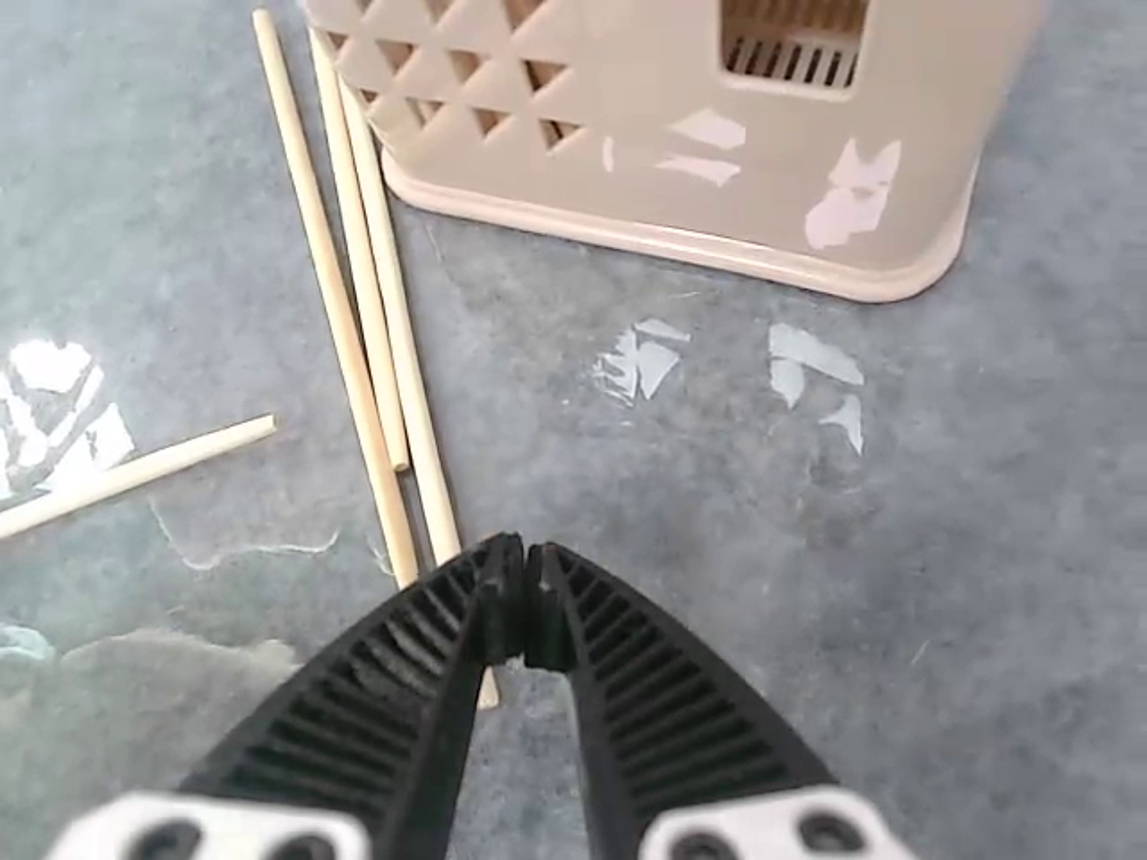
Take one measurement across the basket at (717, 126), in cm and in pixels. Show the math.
Real size ≈ 13.3 cm
Edge pixels: (386, 150), (981, 150)
Size in pixels = 981 − 386 = 595 px
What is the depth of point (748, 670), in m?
0.159
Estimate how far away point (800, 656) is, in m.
0.159
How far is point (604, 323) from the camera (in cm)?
19.4
